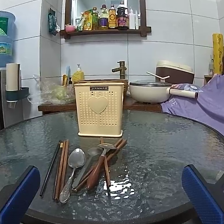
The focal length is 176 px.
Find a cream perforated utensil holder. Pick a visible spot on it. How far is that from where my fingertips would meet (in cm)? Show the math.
Where the fingertips would meet: pixel (111, 163), depth ≈ 12.9 cm
Cream perforated utensil holder: pixel (100, 109), depth ≈ 50.3 cm
Forward = object depth − fingertip depth = 50.3 − 12.9 = 37.4 cm
Right of the fingertips ≈ -3.0 cm
Down from the fingertips ≈ -5.0 cm
Distance = √(forward² + right² + down²) = √(37.4² + (-3.0)² + (-5.0)²) = 37.9 cm
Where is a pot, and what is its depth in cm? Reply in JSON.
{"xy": [149, 92], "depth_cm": 103.1}
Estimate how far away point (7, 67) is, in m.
0.90
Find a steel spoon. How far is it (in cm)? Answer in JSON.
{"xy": [76, 159], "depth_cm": 35.0}
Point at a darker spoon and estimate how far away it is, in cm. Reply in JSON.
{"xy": [92, 155], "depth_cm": 38.5}
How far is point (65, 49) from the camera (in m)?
1.46
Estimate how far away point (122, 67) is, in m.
1.36
